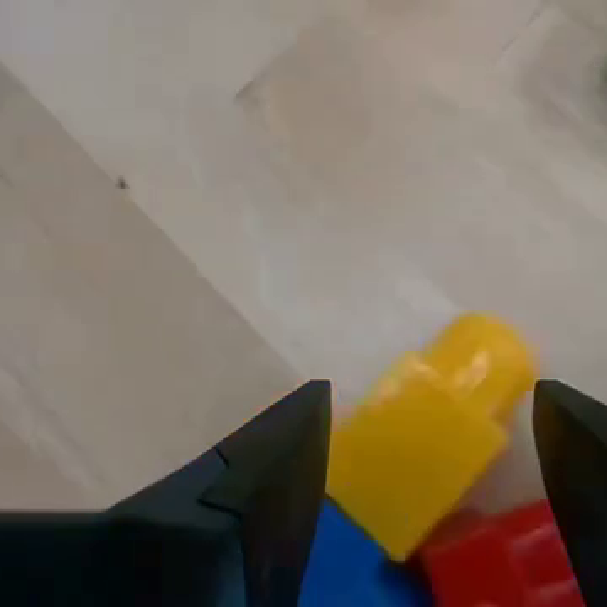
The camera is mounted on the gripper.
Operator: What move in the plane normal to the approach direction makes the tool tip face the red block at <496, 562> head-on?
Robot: 1.4 cm right / 3.8 cm down
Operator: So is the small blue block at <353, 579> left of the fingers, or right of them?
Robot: left
